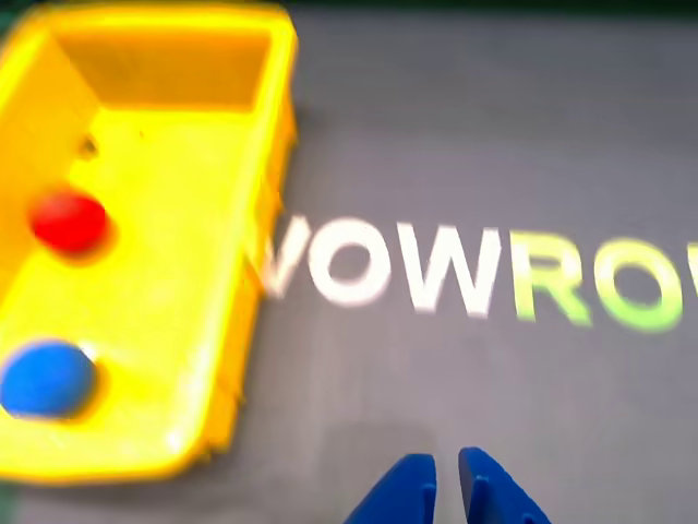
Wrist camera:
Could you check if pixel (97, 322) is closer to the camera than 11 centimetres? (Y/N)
N
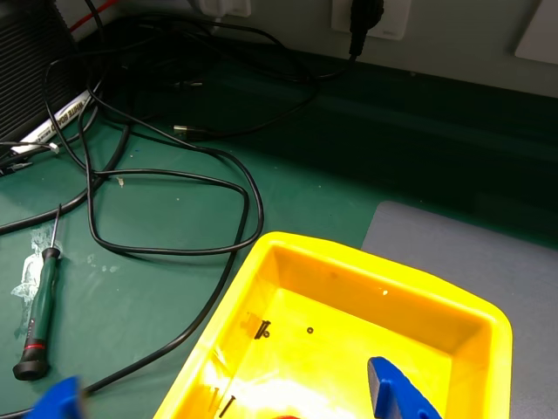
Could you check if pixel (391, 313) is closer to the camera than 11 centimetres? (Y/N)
N
